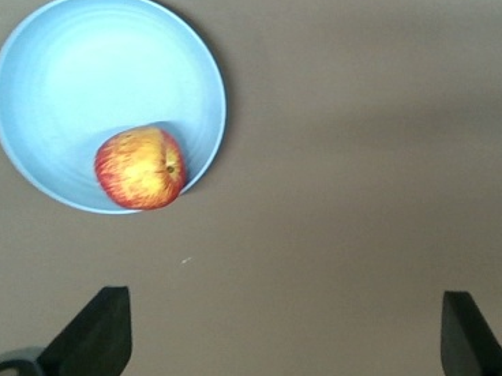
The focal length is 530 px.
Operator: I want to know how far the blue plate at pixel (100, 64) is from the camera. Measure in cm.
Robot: 47.3 cm
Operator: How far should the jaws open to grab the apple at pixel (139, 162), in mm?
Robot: 70 mm
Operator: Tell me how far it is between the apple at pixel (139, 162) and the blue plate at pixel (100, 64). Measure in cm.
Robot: 10.3 cm
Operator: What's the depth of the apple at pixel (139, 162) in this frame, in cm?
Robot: 44.0 cm
